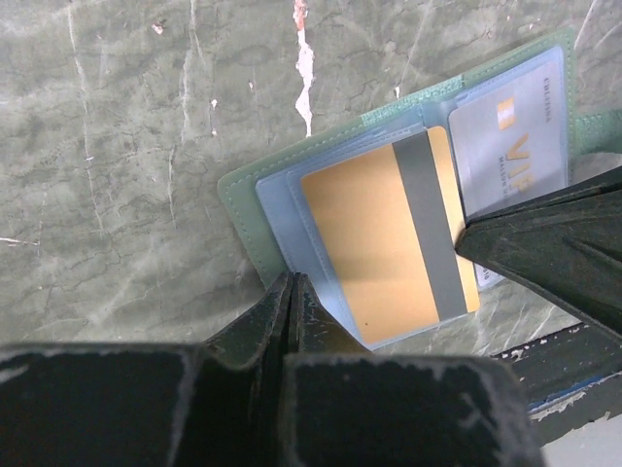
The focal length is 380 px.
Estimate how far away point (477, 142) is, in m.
0.152
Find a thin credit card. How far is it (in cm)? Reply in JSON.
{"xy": [385, 206], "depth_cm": 14.8}
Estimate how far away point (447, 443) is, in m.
0.030
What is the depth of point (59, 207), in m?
0.119
